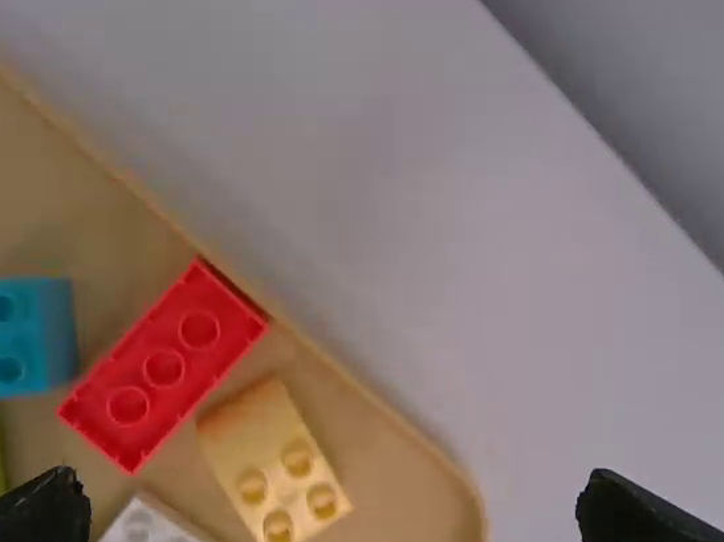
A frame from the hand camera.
(1) Suppose the blue block at 16,335 is centered in the frame; which way should the camera turn to center the yellow-orange block at 275,469 instead, left or right?
[A] right
[B] left
Solution: A
(2) If you packed items into a bag while scanning the picture left to right, would the yellow-orange block at 275,469 go in after the blue block at 16,335?
[A] no
[B] yes
Solution: B
(3) Suppose the wrist-camera picture is spun 180 degrees. Of the yellow-orange block at 275,469 or the red block at 165,366, which ends up closer to the image's top?
[A] the red block
[B] the yellow-orange block
Solution: B
